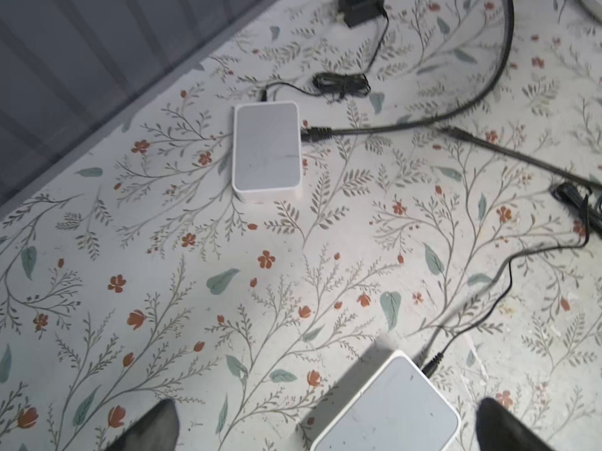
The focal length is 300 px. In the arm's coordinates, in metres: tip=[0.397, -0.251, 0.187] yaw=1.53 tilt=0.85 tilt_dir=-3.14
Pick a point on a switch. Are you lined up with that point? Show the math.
Switch: pixel (384, 433)
Where the gripper would land, going straight down: (333, 390)
Offset right in the picture ≈ 0.038 m
Offset up in the picture ≈ -0.027 m
Picture right, in the arm's axes = (cos(yaw), sin(yaw)) = (cos(1.53), sin(1.53)) = (0.041, 0.999)
Picture up, in the arm's axes = (-sin(yaw), cos(yaw)) = (-0.999, 0.041)
Move = offset right × picture right + offset up × picture up = 0.038 × (0.041, 0.999) + (-0.027) × (-0.999, 0.041) = (0.029, 0.037) m
Target = tip + move = (0.397, -0.251) + (0.029, 0.037) = (0.426, -0.214) m
Distance to move = √(0.029² + 0.037²) = 0.047 m
Lined up (within 0.02 m)? 0.047 ≥ 0.02, so no
